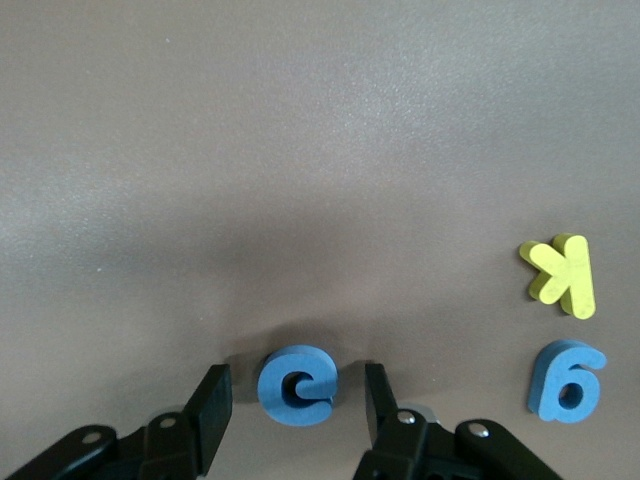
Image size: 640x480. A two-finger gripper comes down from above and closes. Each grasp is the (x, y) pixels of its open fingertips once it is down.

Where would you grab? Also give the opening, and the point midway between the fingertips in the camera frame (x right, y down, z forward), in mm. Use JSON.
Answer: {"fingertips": [[232, 377], [362, 386]], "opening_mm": 53, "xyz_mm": [-10, 57, 157]}

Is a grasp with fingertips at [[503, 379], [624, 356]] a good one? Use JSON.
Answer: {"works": true}

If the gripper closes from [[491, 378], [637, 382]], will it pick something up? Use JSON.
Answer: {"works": true}

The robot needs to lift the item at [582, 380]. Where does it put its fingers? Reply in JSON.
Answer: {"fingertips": [[509, 376], [620, 380]]}

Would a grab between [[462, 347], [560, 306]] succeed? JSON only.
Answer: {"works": false, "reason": "misses"}

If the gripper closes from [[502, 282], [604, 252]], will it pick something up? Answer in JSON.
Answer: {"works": true}

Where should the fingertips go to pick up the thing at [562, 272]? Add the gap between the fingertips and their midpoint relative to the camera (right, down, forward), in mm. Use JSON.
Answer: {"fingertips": [[497, 290], [610, 264]], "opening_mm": 46, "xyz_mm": [92, 14, 152]}

